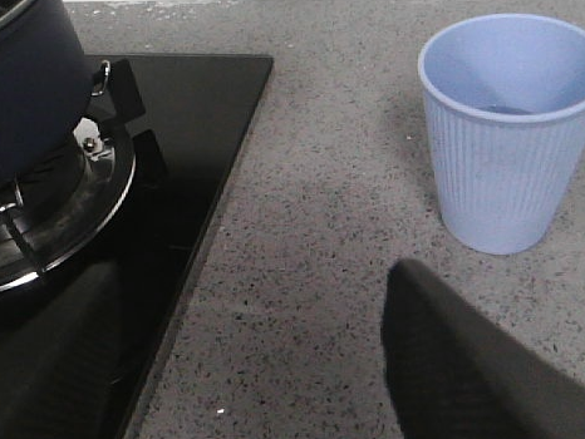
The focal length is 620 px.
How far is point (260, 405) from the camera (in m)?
0.293
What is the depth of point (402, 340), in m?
0.085
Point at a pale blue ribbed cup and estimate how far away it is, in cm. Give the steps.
Position in the image: (519, 83)
Edges: (447, 227), (539, 17)
Apparent size = sqrt((539 - 447)^2 + (227 - 17)^2) = 229 px
Real size: about 11.8 cm
Depth = focal length * real size / apparent size = 620 * 11.8 / 229 = 31.9 cm
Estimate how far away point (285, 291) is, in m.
0.338
